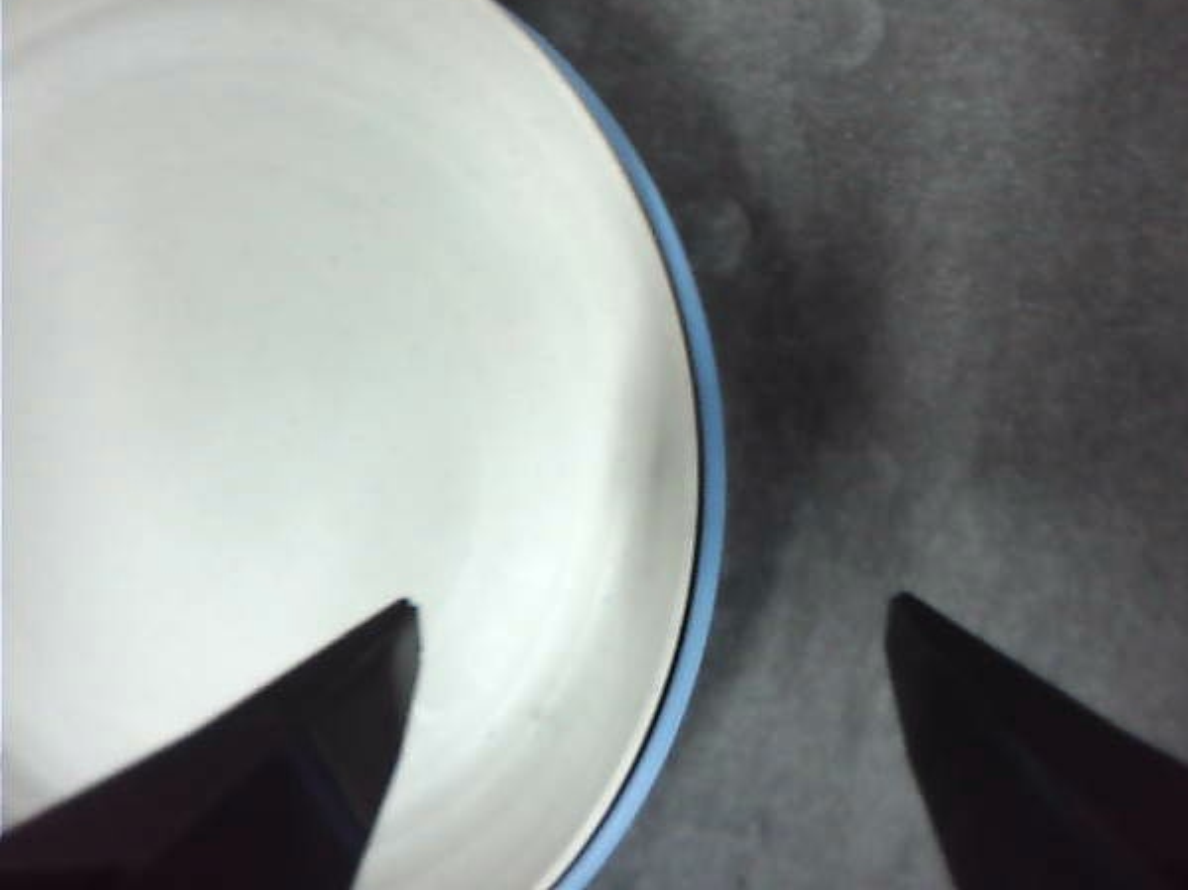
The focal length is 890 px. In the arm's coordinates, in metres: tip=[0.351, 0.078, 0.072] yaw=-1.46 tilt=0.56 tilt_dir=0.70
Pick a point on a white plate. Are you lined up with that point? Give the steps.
White plate: pixel (346, 353)
Going straight down, the gripper lands at: (697, 608)
Gap right in the picture ≈ -0.079 m
Gap up in the picture ≈ 0.046 m
Picture right, in the arm's axes = (cos(yaw), sin(yaw)) = (cos(-1.46), sin(-1.46)) = (0.111, -0.994)
Picture up, in the arm's axes = (-sin(yaw), cos(yaw)) = (0.994, 0.111)
Move = gap right × picture right + gap up × picture up = -0.079 × (0.111, -0.994) + 0.046 × (0.994, 0.111) = (0.037, 0.084) m
Goal = tip + move = (0.351, 0.078) + (0.037, 0.084) = (0.388, 0.162) m
Distance to move = √(0.037² + 0.084²) = 0.092 m
Lined up (within 0.02 m)? 0.092 ≥ 0.02, so no
